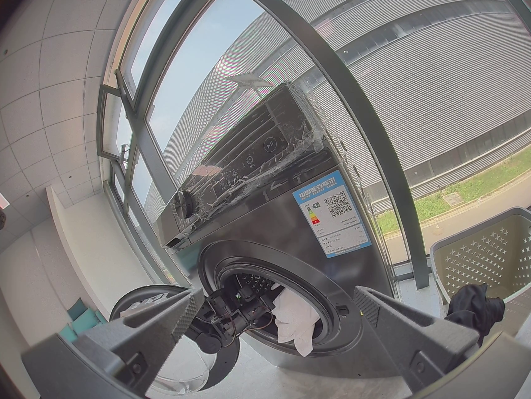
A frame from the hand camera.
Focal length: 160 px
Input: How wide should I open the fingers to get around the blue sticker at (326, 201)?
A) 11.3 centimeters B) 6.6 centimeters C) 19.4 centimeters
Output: B) 6.6 centimeters
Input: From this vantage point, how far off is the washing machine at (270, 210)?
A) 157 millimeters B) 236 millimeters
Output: B) 236 millimeters
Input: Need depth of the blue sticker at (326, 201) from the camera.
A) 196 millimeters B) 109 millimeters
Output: A) 196 millimeters
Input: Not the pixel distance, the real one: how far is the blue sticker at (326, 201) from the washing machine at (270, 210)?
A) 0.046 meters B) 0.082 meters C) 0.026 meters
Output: B) 0.082 meters
